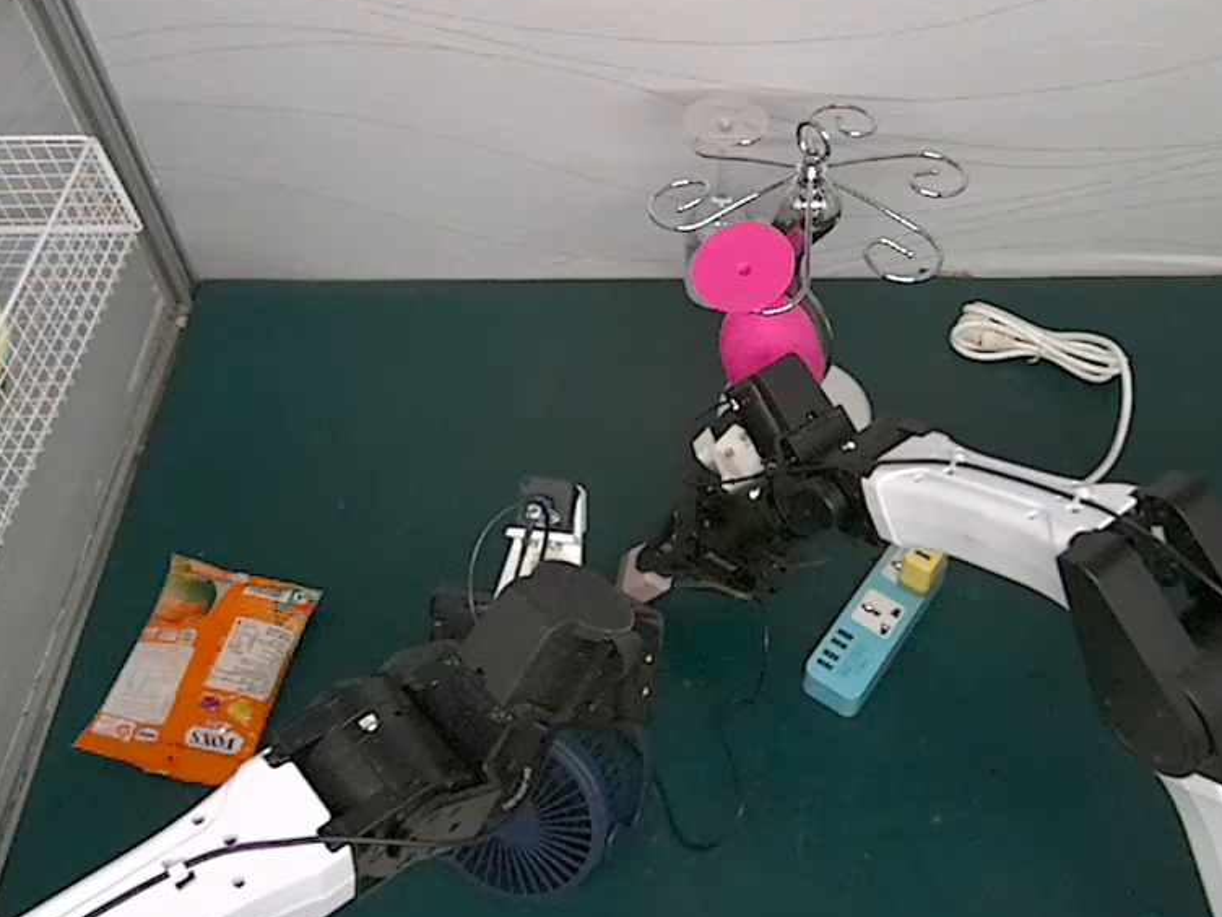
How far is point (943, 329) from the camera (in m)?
1.176
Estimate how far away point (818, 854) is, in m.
0.865
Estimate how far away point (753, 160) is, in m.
0.942
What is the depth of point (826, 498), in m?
0.767
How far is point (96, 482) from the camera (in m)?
1.121
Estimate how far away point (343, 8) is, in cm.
103.6
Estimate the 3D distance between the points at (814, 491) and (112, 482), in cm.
73.8
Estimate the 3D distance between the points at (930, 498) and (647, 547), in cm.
31.5
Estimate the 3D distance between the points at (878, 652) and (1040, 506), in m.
0.332
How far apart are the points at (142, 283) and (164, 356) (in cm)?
8.0
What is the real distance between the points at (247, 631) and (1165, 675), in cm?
70.1
